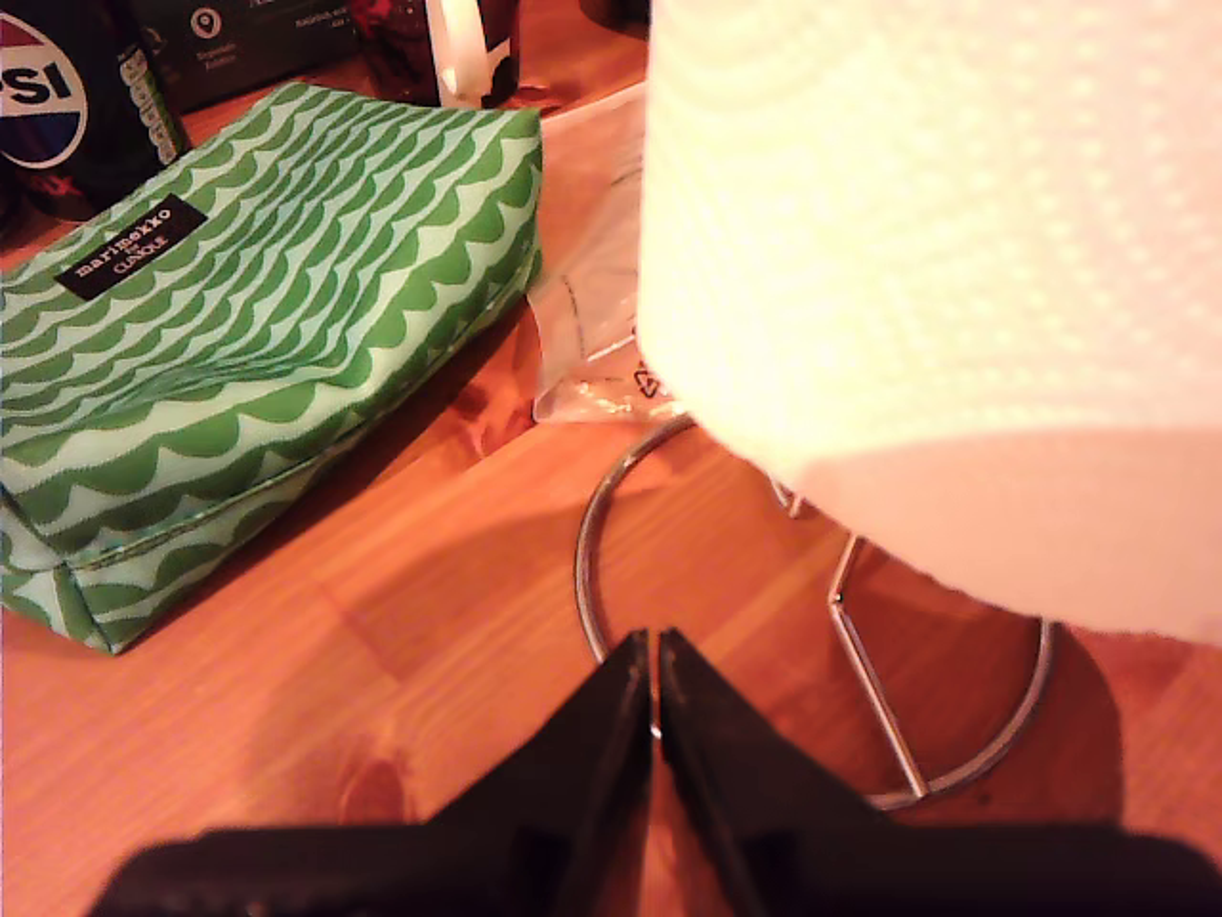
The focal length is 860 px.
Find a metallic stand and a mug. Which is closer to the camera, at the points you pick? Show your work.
Metallic stand: pixel (978, 765), depth ≈ 22.2 cm
Mug: pixel (434, 52), depth ≈ 36.7 cm
Compare the depths: 22.2 < 36.7
Answer: metallic stand
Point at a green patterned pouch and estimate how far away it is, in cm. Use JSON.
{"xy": [210, 342], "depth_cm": 28.5}
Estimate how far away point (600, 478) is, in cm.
27.7
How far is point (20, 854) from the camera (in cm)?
20.8
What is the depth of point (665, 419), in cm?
29.1
